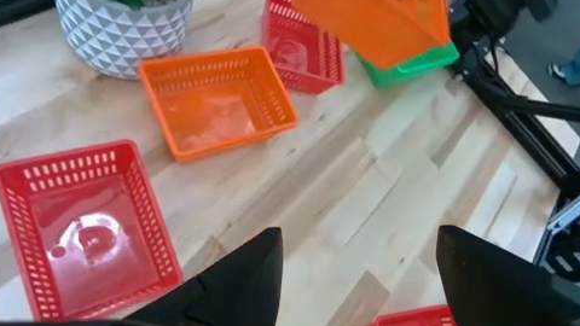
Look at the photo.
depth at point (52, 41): 46.9 cm.
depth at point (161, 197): 44.9 cm.
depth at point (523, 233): 66.3 cm.
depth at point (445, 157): 65.4 cm.
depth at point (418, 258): 55.2 cm.
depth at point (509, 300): 6.8 cm.
